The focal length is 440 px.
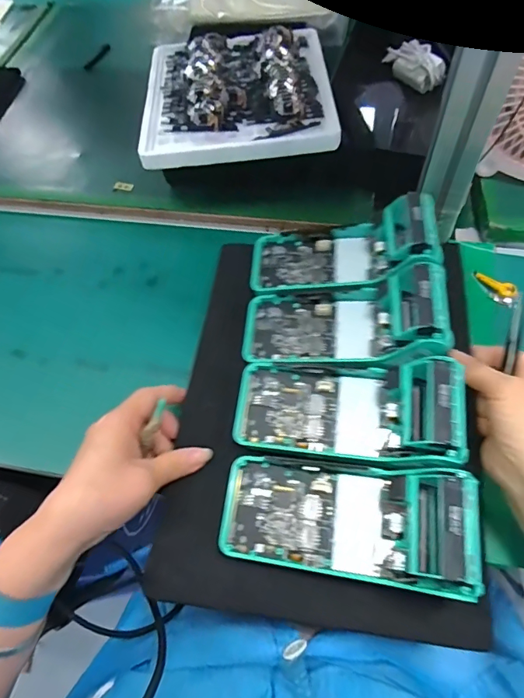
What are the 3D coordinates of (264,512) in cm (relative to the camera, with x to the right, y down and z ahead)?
(0.2, 12.5, 33.5)

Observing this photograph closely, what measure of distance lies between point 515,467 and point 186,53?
0.56m

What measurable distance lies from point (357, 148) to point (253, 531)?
1.457 feet

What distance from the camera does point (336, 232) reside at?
1.493ft

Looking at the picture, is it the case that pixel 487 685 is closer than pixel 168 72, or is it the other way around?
pixel 487 685

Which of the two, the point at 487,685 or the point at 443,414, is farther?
the point at 487,685

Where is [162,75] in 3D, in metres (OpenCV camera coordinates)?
(-0.119, -0.329, 0.528)

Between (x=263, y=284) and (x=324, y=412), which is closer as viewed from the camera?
(x=324, y=412)

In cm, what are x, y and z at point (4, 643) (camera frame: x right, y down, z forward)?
(-17.4, 19.8, 29.5)

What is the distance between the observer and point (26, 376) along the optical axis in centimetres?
44.4

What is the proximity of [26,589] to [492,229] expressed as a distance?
1.727 feet

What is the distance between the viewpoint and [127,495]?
0.32 metres

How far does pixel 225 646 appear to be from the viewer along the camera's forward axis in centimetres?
36.0

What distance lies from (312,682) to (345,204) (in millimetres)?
477

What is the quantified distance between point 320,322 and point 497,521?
0.22 metres

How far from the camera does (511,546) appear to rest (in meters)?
0.35

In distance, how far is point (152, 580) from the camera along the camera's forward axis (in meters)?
0.33

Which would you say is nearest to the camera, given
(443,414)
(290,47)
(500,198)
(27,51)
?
(443,414)

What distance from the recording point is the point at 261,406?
37.4cm

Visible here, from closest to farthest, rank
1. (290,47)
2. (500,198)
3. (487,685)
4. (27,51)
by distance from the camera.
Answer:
(487,685)
(500,198)
(290,47)
(27,51)

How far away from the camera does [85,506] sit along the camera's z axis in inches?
11.85

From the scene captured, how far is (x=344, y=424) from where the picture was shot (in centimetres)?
35.6

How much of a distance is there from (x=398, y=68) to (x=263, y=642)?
2.184ft
